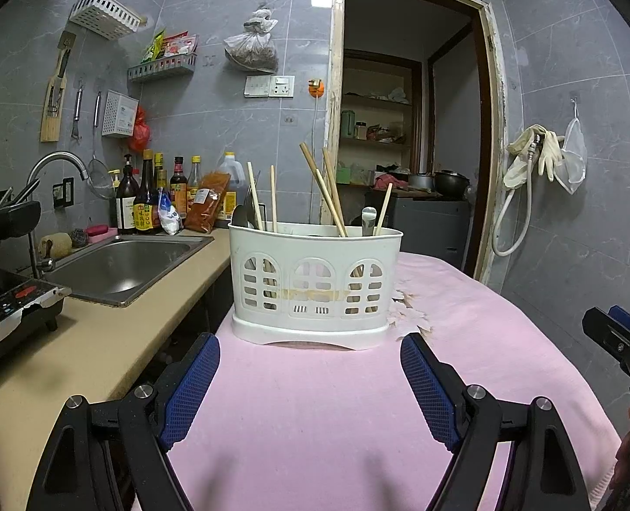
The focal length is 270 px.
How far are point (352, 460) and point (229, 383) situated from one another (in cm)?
12.9

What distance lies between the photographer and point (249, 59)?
2.261 ft

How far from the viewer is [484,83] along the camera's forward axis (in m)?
0.846

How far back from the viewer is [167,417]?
0.189 feet

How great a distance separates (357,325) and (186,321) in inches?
10.13

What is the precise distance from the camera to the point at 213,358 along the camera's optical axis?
10.2 centimetres

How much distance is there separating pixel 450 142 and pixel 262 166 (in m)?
1.372

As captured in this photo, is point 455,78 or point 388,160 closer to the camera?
point 455,78

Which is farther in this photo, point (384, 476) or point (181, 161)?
point (181, 161)

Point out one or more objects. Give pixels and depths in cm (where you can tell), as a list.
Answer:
- open doorway (411, 145): 202.1 cm
- steel sink (123, 267): 64.7 cm
- pink cloth (315, 407): 19.5 cm
- faucet (59, 154)
- beige counter (88, 350): 20.3 cm
- white plastic utensil caddy (315, 285): 26.2 cm

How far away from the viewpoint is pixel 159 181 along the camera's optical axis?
0.772 metres

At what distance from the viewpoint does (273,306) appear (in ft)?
0.898

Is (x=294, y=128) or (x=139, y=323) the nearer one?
(x=139, y=323)

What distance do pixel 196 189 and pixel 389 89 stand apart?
6.498 feet

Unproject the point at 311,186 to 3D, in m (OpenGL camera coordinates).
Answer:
(-0.012, 0.240, -0.906)

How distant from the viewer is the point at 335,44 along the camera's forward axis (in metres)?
0.755

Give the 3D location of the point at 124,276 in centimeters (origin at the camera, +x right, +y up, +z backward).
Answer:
(-56.9, -5.8, -65.1)

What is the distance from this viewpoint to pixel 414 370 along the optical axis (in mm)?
94
